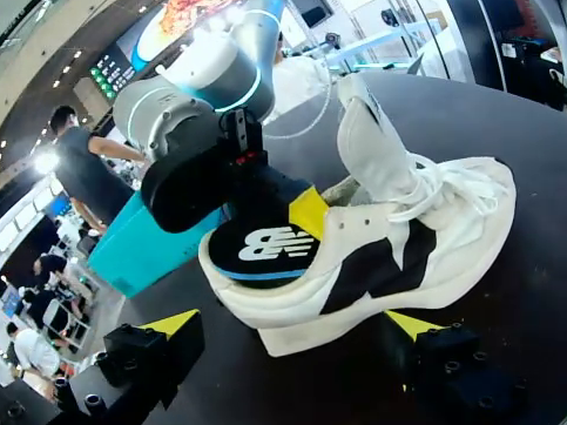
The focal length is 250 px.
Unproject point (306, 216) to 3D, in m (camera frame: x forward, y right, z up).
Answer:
(0.168, 0.016, -0.003)

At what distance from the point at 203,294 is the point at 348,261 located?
0.906ft

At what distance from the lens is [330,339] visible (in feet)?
0.61

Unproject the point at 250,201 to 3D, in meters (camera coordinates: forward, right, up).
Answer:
(0.207, -0.028, 0.009)

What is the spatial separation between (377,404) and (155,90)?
0.39 m

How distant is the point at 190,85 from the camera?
26.0 centimetres

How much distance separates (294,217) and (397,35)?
2347mm

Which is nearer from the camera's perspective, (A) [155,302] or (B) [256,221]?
(B) [256,221]

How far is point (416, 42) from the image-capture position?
2.05 m

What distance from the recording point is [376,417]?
0.403ft

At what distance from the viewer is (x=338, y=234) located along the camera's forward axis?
0.14 m

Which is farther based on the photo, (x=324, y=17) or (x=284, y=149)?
(x=324, y=17)

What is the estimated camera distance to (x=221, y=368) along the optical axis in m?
0.23

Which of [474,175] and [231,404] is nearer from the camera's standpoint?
[474,175]

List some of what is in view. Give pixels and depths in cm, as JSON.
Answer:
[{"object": "shoe", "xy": [412, 250], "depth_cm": 14.7}]

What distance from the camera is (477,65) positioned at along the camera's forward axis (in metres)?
1.18

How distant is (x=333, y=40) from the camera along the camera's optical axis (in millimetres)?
4232

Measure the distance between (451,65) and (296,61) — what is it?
1.21 metres
